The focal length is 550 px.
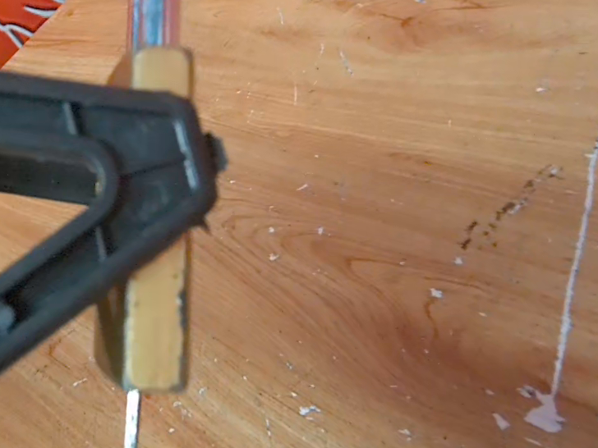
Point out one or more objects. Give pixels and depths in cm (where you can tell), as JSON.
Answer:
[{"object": "key", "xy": [129, 436]}, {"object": "padlock", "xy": [152, 309], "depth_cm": 7.5}]

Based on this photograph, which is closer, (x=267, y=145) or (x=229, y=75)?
(x=267, y=145)

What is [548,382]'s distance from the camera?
0.250 m

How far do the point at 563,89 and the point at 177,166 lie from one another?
0.305 meters

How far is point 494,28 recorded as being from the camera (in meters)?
0.376

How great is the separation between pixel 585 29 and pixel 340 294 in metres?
0.195

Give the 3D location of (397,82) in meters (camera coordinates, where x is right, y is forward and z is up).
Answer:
(0.055, 0.370, 0.082)

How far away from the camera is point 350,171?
337mm

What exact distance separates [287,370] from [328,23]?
257 mm

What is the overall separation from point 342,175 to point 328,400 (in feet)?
0.405

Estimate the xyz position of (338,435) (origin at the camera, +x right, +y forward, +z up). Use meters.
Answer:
(0.013, 0.252, -0.082)

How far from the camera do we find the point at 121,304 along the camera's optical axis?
0.246 ft

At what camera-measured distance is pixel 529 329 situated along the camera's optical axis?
0.864ft

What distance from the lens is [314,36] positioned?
1.390 feet

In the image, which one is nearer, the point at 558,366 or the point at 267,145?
the point at 558,366

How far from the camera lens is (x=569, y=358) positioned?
0.254 meters

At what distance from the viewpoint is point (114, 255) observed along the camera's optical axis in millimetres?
67
